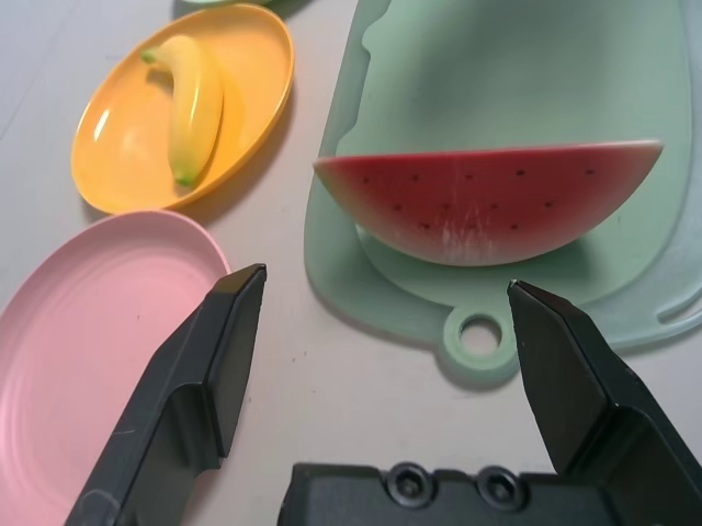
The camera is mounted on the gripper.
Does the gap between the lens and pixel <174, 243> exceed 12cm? Yes
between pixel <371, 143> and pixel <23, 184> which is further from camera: Of the two, pixel <371, 143> and pixel <23, 184>, the farther is pixel <23, 184>.
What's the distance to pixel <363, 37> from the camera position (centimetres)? Seen from the camera, pixel <363, 37> lies at a depth of 32.1cm.
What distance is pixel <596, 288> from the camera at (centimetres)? The camera sees pixel <596, 288> at a depth of 19.2cm.
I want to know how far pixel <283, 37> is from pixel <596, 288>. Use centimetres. The estimated distance from pixel <596, 288> to pixel <283, 37> is 28.4cm.
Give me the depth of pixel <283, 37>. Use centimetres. Pixel <283, 37> lies at roughly 33.2cm from the camera.
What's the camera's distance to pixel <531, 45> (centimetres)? The photo places pixel <531, 45> at a depth of 26.2cm.
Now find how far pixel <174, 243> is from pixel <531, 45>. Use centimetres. Pixel <531, 45> and pixel <174, 243> sit about 25.8cm from each other.
